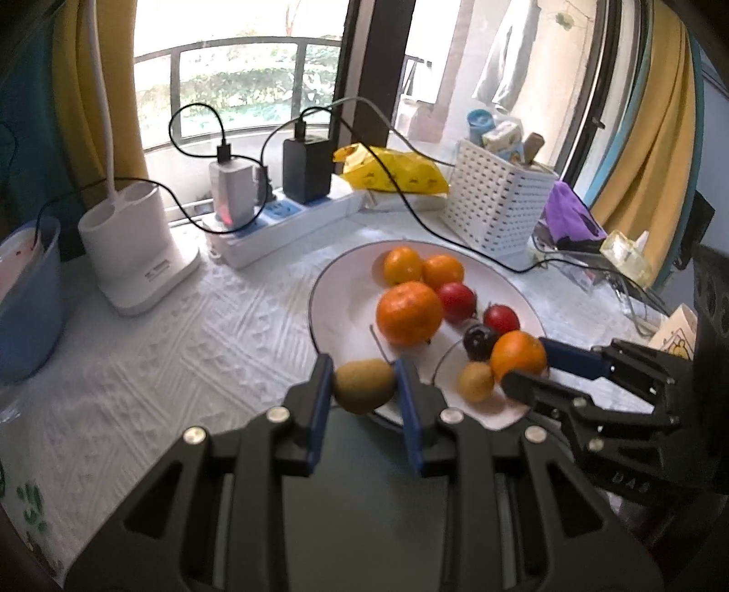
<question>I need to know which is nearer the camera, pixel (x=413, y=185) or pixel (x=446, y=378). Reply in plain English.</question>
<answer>Pixel (x=446, y=378) is in front.</answer>
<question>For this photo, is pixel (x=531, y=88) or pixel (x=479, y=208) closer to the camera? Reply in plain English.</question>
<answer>Pixel (x=479, y=208), it seems.</answer>
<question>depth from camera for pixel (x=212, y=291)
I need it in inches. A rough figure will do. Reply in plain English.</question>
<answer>Close to 8 in.</answer>
